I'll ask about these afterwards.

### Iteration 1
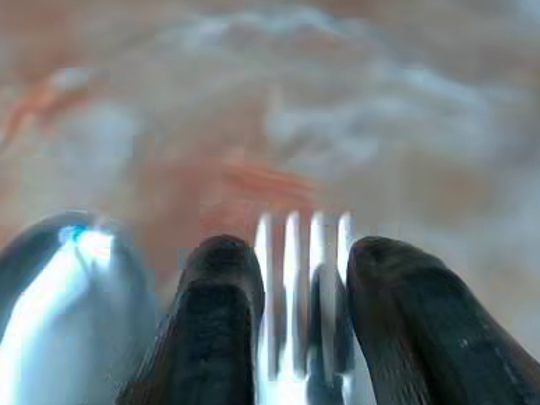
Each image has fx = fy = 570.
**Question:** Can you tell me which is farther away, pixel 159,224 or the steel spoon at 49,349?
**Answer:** That's pixel 159,224.


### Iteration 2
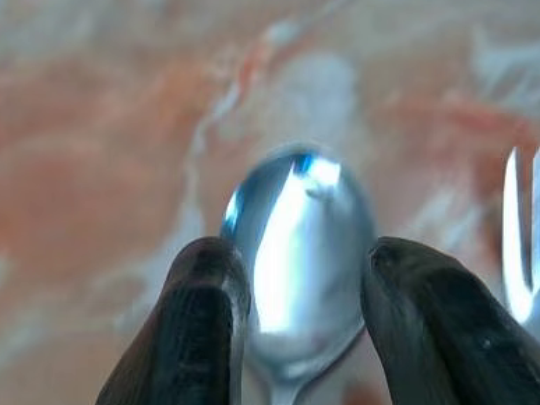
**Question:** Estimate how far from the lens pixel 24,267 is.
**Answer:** Depth: 15.6 cm.

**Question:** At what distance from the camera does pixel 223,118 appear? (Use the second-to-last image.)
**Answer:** That's 18.0 cm.

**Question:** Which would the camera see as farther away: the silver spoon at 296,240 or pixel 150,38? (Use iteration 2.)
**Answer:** Looks like pixel 150,38.

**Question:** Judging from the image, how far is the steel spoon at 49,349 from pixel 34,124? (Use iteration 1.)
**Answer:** Roughly 8.3 cm.

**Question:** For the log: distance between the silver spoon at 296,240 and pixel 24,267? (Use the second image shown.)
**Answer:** Straight line: 7.8 cm.

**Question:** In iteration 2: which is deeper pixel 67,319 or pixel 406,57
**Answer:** Pixel 406,57 lies farther out.

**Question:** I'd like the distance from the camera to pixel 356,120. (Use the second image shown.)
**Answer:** Maybe 18.0 cm.

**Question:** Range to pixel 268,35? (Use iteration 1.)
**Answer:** Maybe 21.8 cm.

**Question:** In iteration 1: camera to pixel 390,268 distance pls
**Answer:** The camera is 8.5 cm from pixel 390,268.

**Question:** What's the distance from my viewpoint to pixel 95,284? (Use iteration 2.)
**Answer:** Its depth is about 15.1 cm.

